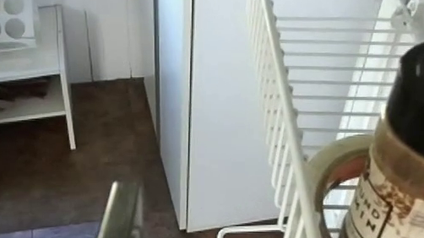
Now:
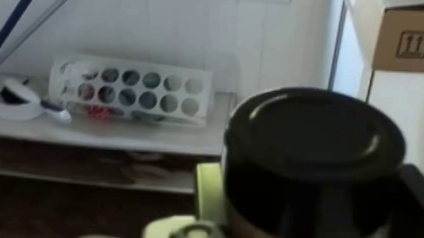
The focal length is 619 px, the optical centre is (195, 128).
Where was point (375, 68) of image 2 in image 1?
out of view
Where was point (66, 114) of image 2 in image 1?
out of view
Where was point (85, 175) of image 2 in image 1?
out of view
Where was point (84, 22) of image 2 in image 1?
out of view
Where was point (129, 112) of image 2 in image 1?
out of view
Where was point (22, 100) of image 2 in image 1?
out of view
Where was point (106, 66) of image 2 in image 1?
out of view
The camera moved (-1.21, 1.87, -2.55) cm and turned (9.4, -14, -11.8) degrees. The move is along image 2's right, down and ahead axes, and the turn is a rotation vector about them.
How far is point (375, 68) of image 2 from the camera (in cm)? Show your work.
In image 1: out of view, so can't triangulate
Depth by eye ≈ 101.1 cm
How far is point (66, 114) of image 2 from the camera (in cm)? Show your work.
In image 1: out of view, so can't triangulate
Depth by eye ≈ 163.2 cm
